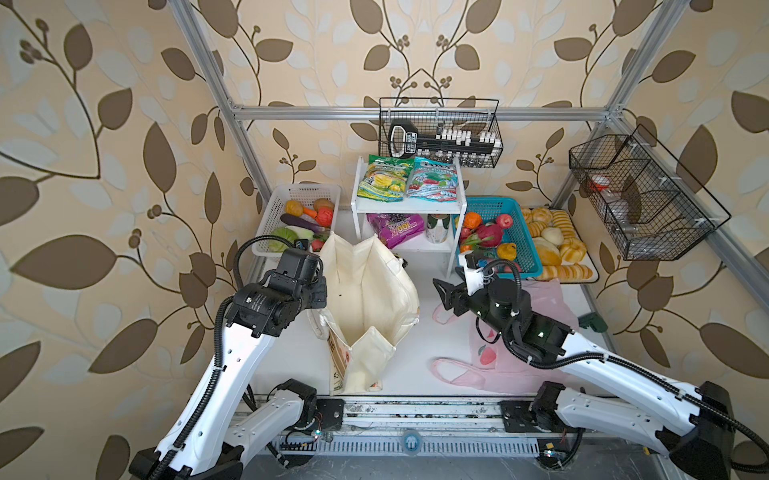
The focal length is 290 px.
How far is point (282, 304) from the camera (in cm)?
45.3
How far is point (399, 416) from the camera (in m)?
0.764
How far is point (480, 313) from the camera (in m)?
0.615
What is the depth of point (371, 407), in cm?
76.7
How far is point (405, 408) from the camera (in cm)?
76.8
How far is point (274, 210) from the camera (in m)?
1.118
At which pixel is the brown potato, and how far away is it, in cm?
(293, 207), 114.0 cm
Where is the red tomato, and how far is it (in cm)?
(325, 217), 109.1 cm
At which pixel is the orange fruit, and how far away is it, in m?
(472, 219), 1.048 m
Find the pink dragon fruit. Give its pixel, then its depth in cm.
(490, 235), 102.8 cm
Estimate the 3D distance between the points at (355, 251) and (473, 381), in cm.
48.1
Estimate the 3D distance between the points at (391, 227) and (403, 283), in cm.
19.4
